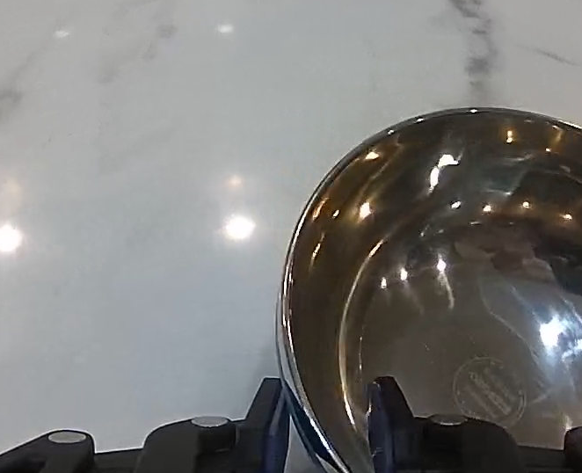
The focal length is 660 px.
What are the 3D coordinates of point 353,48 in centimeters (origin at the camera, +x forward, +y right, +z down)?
(29.1, 2.8, -8.6)

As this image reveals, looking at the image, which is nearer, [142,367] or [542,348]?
[542,348]

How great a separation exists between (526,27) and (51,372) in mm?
279

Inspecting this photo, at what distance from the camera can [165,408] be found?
0.19 m

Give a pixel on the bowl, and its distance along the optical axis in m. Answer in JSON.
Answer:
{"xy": [523, 295], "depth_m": 0.181}

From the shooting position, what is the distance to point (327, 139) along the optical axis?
0.26m

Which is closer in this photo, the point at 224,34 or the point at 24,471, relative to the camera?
the point at 24,471

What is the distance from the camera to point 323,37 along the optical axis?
0.29 m

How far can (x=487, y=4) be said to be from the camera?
32.5 centimetres

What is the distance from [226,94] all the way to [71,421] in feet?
0.48

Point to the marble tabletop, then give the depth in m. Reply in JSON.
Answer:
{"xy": [57, 76], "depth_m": 0.265}

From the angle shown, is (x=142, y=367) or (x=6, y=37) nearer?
(x=142, y=367)

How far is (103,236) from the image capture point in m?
0.22

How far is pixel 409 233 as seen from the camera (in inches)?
6.66

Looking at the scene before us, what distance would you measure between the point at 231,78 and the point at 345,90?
0.05 metres

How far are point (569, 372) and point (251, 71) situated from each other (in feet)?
0.59

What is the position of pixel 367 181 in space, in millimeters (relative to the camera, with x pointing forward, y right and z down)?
(159, 18, -13)

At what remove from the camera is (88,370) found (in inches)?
7.67

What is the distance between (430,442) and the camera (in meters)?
0.10
